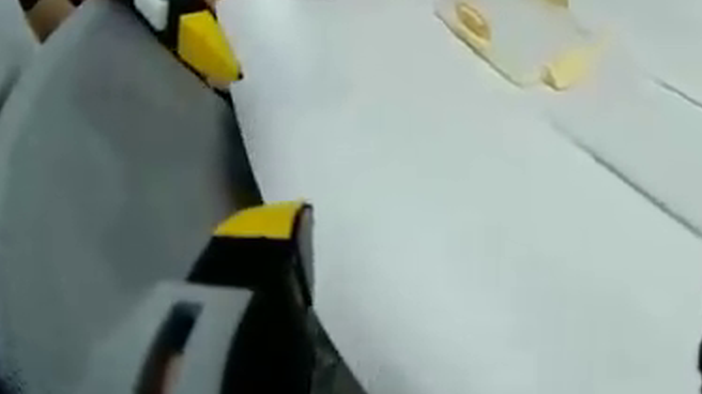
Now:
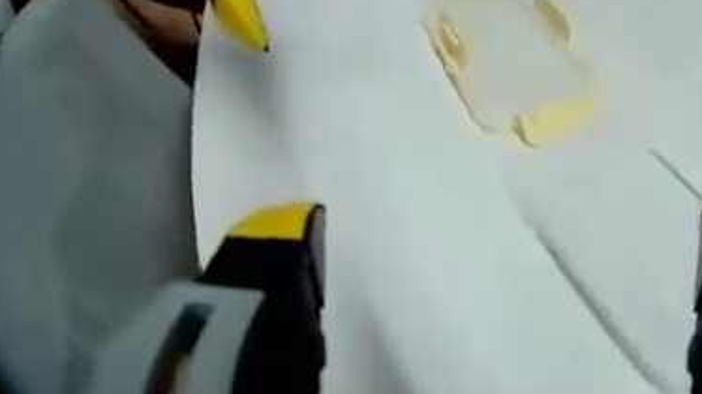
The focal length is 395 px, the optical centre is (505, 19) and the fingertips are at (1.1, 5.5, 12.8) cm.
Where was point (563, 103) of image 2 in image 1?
[578, 54]
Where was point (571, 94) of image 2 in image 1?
[583, 46]
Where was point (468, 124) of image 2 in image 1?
[504, 85]
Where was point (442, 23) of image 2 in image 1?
[462, 9]
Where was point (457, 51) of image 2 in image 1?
[481, 29]
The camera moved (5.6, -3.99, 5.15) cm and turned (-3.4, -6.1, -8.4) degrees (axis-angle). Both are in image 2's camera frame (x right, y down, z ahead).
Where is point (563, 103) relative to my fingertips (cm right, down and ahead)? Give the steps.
In image 1: (578, 54)
Lens distortion: small
Corrected for the turn = (578, 54) rotated by (3.4, 6.1, 8.4) degrees = (618, 45)
Shift in y = 45 − 103 = -58 px
Pixels from centre = 45 − 19 = 26 px
Depth = (focal length × move down − pixels from centre × move ahead) ÷ shift = (395 × (-3.99) − 26 × 5.15) ÷ (-58) = (-1576.05 − 133.9) ÷ (-58) = -1709.95 ÷ (-58) = 29.5 cm
Right of the camera = (x − centre x) × depth ÷ focal length = (563 − 505) × 29.5 ÷ 395 = 4.3 cm
Down from the camera = (y − centre y) × depth ÷ focal length = (103 − 19) × 29.5 ÷ 395 = 6.3 cm
Offset = (right, down, depth) − fingertips = (4.3, 6.3, 29.5) − (1.1, 5.5, 12.8) = (3.2, 0.8, 16.7) cm
Is that point where the fingertips would close? no
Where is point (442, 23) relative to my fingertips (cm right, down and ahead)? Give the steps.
In image 1: (462, 9)
Lens distortion: small
Corrected for the turn = (462, 9) rotated by (3.4, 6.1, 8.4) degrees = (508, -17)
Shift in x = 508 − 442 = 66 px
Pixels from centre = 508 − 505 = 3 px
Depth = (focal length × move right − pixels from centre × move ahead) ÷ shift = (395 × 5.6 − 3 × 5.15) ÷ 66 = (2212 − 15.45) ÷ 66 = 2196.55 ÷ 66 = 33.3 cm
Right of the camera = (x − centre x) × depth ÷ focal length = (442 − 505) × 33.3 ÷ 395 = -5.3 cm
Down from the camera = (y − centre y) × depth ÷ focal length = (23 − 19) × 33.3 ÷ 395 = 0.3 cm
Offset = (right, down, depth) − fingertips = (-5.3, 0.3, 33.3) − (1.1, 5.5, 12.8) = (-6.4, -5.2, 20.5) cm
Is that point where the fingertips would close? no
